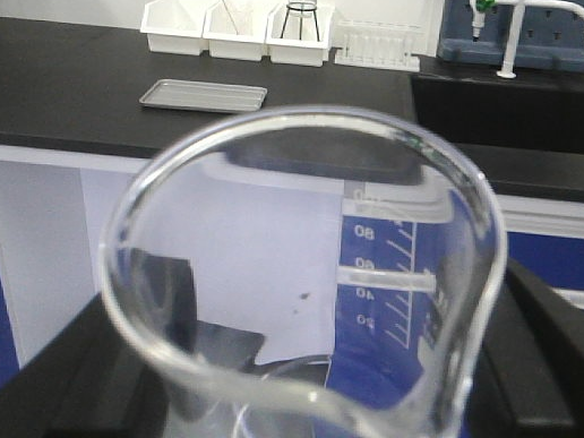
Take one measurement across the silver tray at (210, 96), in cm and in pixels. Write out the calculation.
Real span ≈ 24.2 cm
Opposite edges: (146, 92), (263, 100)
Span in pixels = √((263 - 146)² + (100 - 92)²) = 117 px
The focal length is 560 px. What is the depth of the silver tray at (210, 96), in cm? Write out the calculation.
Distance from the camera = focal length × real span / span in pixels = 560 × 24.2 / 117 = 115.8 cm
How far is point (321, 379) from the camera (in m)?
0.108
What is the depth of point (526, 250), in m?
0.983
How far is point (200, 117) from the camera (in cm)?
108.3
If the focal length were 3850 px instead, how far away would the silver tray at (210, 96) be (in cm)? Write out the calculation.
Distance from the camera = focal length × real span / span in pixels = 3850 × 24.2 / 117 = 796.3 cm
